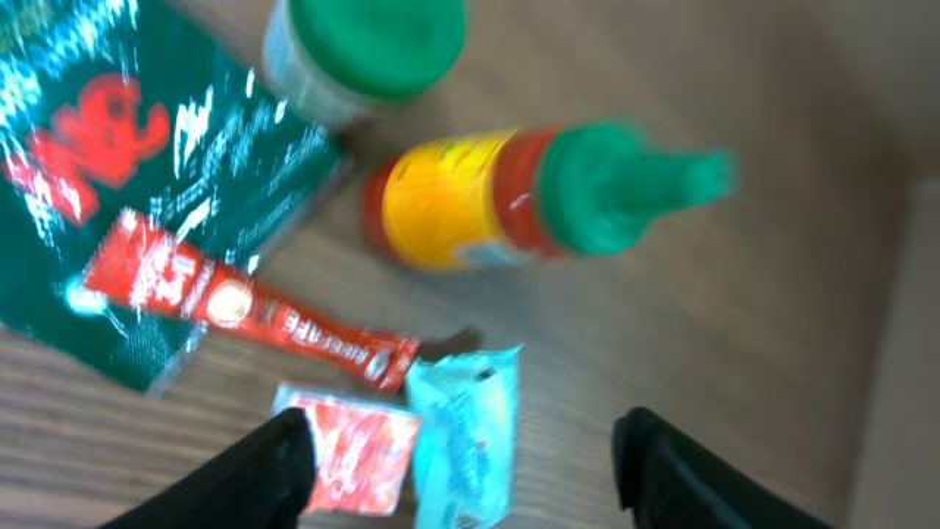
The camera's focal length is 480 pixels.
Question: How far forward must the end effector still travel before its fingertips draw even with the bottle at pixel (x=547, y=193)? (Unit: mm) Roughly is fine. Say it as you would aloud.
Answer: seventy millimetres

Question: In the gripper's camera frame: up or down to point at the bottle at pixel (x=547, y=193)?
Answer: up

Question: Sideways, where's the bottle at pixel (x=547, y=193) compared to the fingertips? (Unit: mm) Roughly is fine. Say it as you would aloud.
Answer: right: twenty-three millimetres

